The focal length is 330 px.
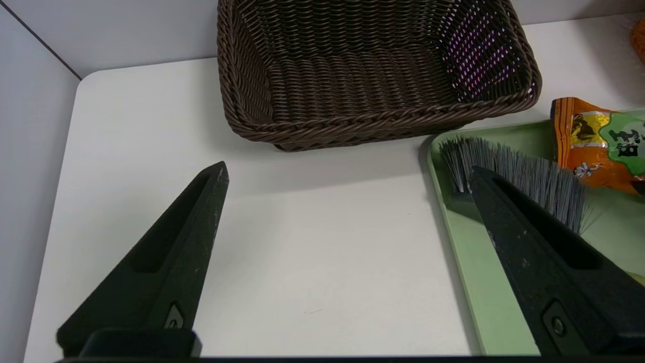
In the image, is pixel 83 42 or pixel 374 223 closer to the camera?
pixel 374 223

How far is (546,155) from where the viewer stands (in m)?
0.378

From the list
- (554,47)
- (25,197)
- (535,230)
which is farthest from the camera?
(554,47)

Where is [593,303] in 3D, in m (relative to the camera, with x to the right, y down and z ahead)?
(0.056, 0.025, 0.066)

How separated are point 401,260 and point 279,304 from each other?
0.131 metres

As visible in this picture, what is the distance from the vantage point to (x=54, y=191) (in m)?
0.384

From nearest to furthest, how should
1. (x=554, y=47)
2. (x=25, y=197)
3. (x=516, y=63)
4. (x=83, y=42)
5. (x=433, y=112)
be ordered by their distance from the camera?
(x=433, y=112), (x=516, y=63), (x=25, y=197), (x=83, y=42), (x=554, y=47)

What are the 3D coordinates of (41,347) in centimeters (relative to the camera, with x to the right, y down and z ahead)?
(-26.7, 15.6, 30.7)

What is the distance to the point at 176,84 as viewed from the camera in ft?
1.413

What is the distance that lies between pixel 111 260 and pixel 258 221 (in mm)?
159

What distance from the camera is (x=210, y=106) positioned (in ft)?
1.364

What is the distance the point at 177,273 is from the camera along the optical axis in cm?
7.8

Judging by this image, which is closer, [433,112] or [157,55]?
[433,112]

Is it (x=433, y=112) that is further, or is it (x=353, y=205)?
(x=353, y=205)

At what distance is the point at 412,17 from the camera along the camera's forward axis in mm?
408

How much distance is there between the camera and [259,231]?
13.77 inches

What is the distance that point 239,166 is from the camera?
38.2 centimetres

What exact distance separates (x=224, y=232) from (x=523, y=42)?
14.19 inches

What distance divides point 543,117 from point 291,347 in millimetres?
399

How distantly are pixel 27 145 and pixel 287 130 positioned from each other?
302 millimetres

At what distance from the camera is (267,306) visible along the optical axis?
1.049 feet

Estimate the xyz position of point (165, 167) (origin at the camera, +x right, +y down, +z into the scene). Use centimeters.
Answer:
(-18.5, -1.9, 38.2)

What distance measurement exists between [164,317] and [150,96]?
1.398 feet
